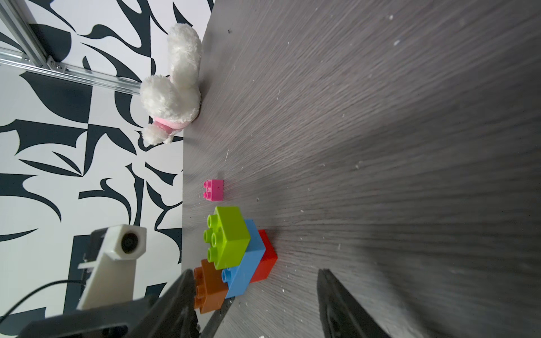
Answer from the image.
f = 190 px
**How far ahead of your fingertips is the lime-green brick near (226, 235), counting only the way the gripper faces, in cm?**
3.4

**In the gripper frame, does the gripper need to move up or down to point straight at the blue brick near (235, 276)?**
down

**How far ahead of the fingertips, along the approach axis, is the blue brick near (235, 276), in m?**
0.038

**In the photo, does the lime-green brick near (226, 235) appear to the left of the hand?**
yes

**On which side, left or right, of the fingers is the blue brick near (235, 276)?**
left

